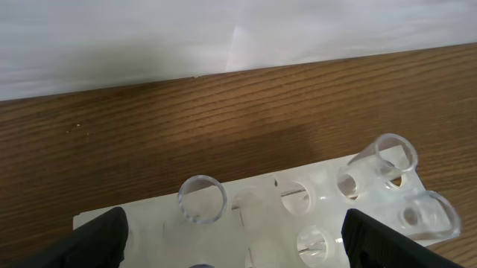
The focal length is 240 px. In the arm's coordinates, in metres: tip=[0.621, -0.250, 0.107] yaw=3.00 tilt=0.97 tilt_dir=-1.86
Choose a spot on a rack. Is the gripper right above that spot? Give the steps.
Rack: pixel (246, 217)
Spot straight below the gripper: (228, 228)
Gap right in the picture ≈ 0.008 m
Gap up in the picture ≈ 0.005 m
Picture right, in the arm's axes = (cos(yaw), sin(yaw)) = (cos(3.00), sin(3.00)) = (-0.990, 0.141)
Picture up, in the arm's axes = (-sin(yaw), cos(yaw)) = (-0.141, -0.990)
Move = gap right × picture right + gap up × picture up = 0.008 × (-0.990, 0.141) + 0.005 × (-0.141, -0.990) = (-0.009, -0.004) m
Target = tip + move = (0.621, -0.250) + (-0.009, -0.004) = (0.612, -0.254) m
Length of the move = √((-0.009)² + (-0.004)²) = 0.010 m
Lined up (within 0.02 m)? 0.010 < 0.02, so yes
